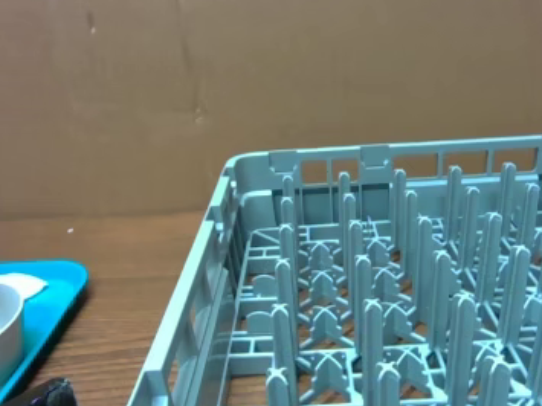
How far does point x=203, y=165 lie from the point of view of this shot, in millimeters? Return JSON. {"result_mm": 630}
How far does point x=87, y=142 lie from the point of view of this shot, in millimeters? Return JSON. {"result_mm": 632}
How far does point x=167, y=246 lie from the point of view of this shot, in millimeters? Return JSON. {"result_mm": 572}
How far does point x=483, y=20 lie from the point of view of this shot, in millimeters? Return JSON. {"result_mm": 532}
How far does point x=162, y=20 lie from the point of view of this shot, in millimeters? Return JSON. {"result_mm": 565}
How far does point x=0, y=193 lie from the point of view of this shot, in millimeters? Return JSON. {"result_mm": 672}
